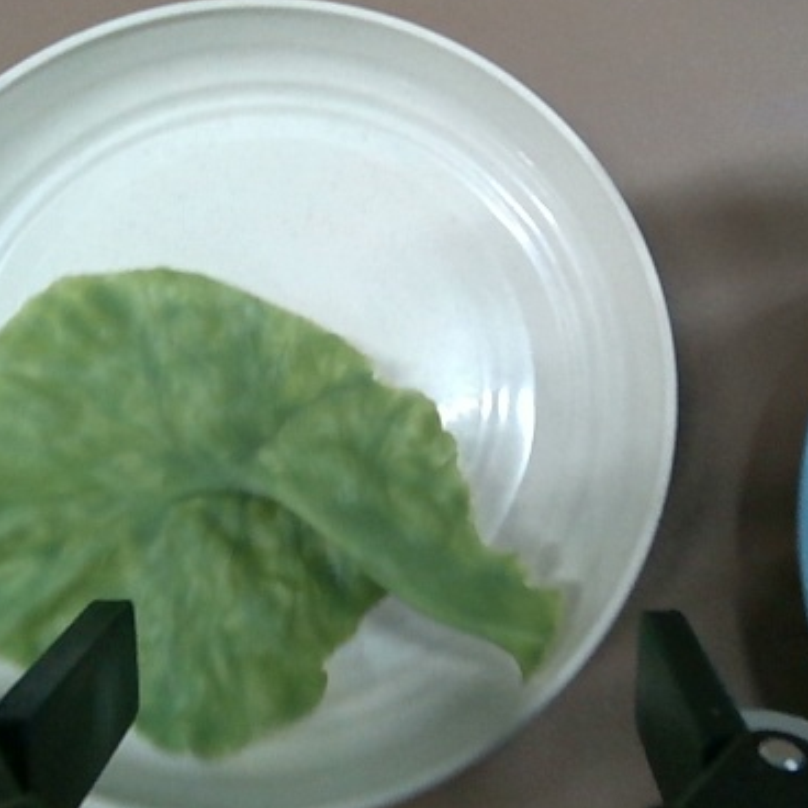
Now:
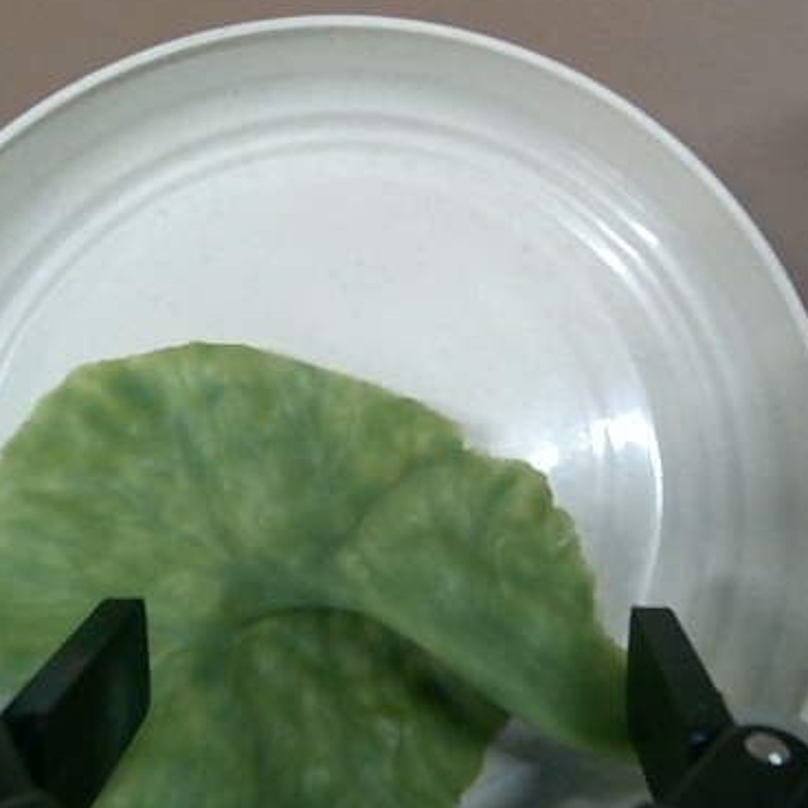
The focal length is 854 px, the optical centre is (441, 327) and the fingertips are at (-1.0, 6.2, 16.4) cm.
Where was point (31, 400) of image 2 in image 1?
[20, 299]
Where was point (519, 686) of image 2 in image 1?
[394, 568]
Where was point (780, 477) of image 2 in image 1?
[626, 433]
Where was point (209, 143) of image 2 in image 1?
[192, 96]
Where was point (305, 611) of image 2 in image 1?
[228, 494]
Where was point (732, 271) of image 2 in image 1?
[615, 261]
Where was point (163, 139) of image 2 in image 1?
[152, 89]
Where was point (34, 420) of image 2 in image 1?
[21, 316]
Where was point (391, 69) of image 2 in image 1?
[355, 51]
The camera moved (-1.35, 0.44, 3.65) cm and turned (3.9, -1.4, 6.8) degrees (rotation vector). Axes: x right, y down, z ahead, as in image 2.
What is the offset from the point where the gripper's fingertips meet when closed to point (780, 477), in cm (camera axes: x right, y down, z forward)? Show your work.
In image 1: (626, 433)
Lens distortion: small
With the camera's turn undone = (626, 433) rotated by (-3.9, 1.4, -6.8) degrees = (665, 469)
Shift in x = 665 - 780 = -115 px
Pixels from centre = 665 - 441 = 224 px
Depth = (focal length · move right - pixels from centre · move ahead) / shift = (854 · (-1.35) - 224 · 3.65) / (-115) = (-1152.9 - 817.6) / (-115) = -1970.5 / (-115) = 17.1 cm
Right of the camera = (x - centre x) · depth / focal length = (780 - 441) · 17.1 / 854 = 6.8 cm
Down from the camera = (y - centre y) · depth / focal length = (477 - 327) · 17.1 / 854 = 3.0 cm
From the fingertips = (right, down, depth) - fingertips = (6.8, 3.0, 17.1) - (-1.0, 6.2, 16.4) = (7.8, -3.2, 0.7) cm
If I closed now, would that point be between the fingertips? no
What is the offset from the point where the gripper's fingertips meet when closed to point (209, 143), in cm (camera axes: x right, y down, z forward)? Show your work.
In image 1: (192, 96)
Lens distortion: small
With the camera's turn undone = (192, 96) rotated by (-3.9, 1.4, -6.8) degrees = (196, 188)
Shift in y = 188 - 143 = 45 px
Pixels from centre = 188 - 327 = -139 px
Depth = (focal length · move down - pixels from centre · move ahead) / shift = (854 · 0.44 - (-139) · 3.65) / 45 = (375.76 - (-507.35)) / 45 = 883.11 / 45 = 19.6 cm
Right of the camera = (x - centre x) · depth / focal length = (209 - 441) · 19.6 / 854 = -5.3 cm
Down from the camera = (y - centre y) · depth / focal length = (143 - 327) · 19.6 / 854 = -4.2 cm
From the fingertips = (right, down, depth) - fingertips = (-5.3, -4.2, 19.6) - (-1.0, 6.2, 16.4) = (-4.3, -10.4, 3.2) cm
If I closed now, would that point be between the fingertips? no
